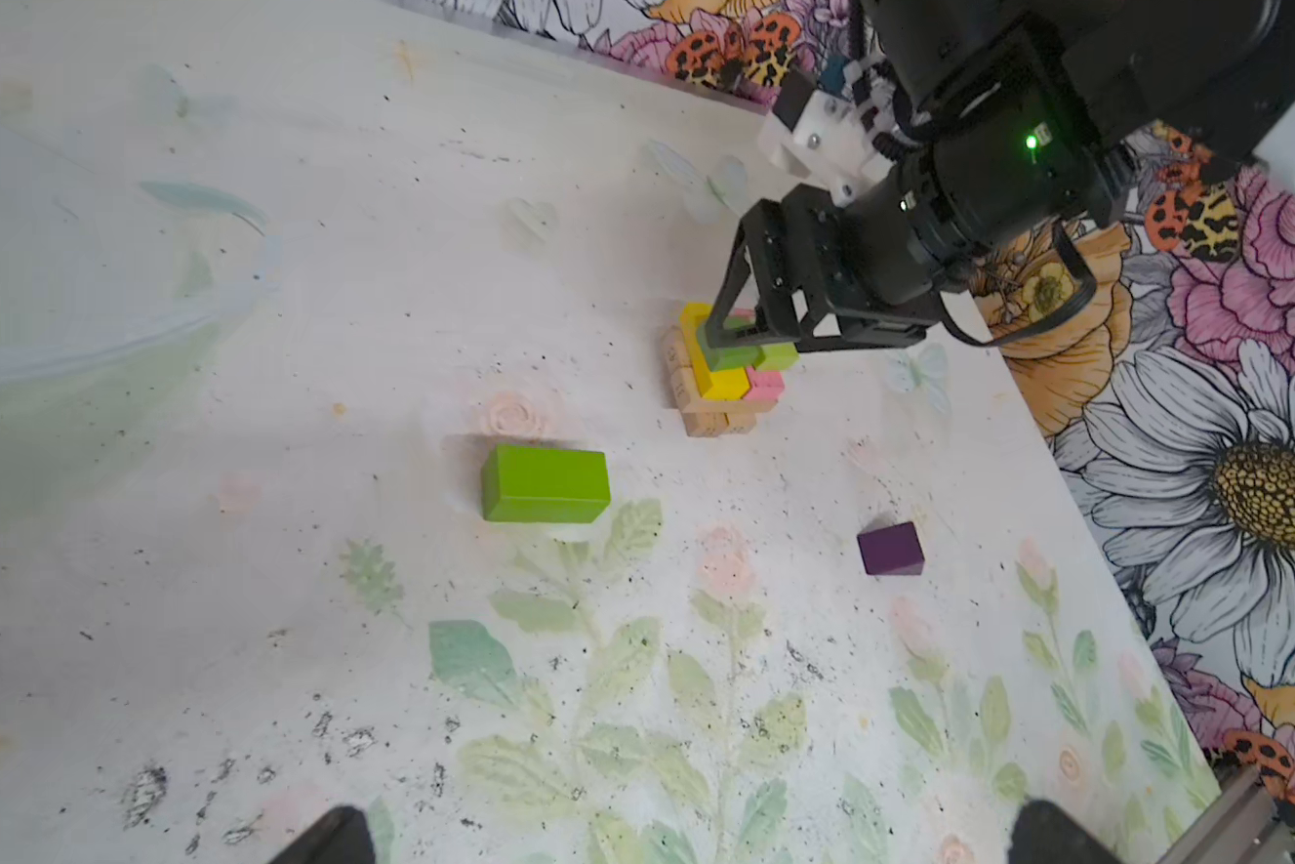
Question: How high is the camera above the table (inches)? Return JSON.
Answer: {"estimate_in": 12.8}

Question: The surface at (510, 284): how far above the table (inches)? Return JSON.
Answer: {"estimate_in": 0.0}

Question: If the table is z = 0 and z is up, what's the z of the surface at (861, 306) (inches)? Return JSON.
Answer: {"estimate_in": 6.0}

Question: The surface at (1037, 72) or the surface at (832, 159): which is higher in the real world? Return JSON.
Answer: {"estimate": "surface at (1037, 72)"}

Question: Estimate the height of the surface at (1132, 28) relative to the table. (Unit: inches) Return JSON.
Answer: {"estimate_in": 11.5}

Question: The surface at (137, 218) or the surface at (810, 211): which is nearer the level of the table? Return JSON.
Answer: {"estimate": "surface at (137, 218)"}

